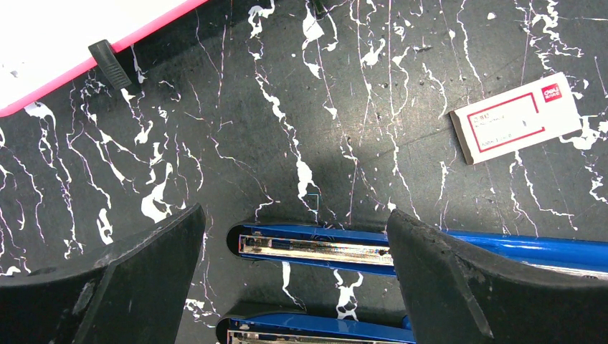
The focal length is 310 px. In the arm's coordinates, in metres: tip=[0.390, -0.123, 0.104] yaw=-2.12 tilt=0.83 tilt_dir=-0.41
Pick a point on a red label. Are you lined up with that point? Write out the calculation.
Red label: pixel (551, 93)
Where the gripper would land if lowered vertically: (311, 192)
Gap right in the picture ~ 0.155 m
Gap up in the picture ~ 0.069 m
Picture right, in the arm's axes = (cos(yaw), sin(yaw)) = (cos(-2.12), sin(-2.12)) = (-0.522, -0.853)
Picture up, in the arm's axes = (-sin(yaw), cos(yaw)) = (0.853, -0.522)
Move = gap right * picture right + gap up * picture up = 0.155 * (-0.522, -0.853) + 0.069 * (0.853, -0.522) = (-0.022, -0.168) m
Goal = tip + move = (0.390, -0.123) + (-0.022, -0.168) = (0.368, -0.291) m
Distance to move = sqrt((-0.022)**2 + (-0.168)**2) = 0.169 m
Lined up (within 0.02 m)? 0.169 >= 0.02, so no
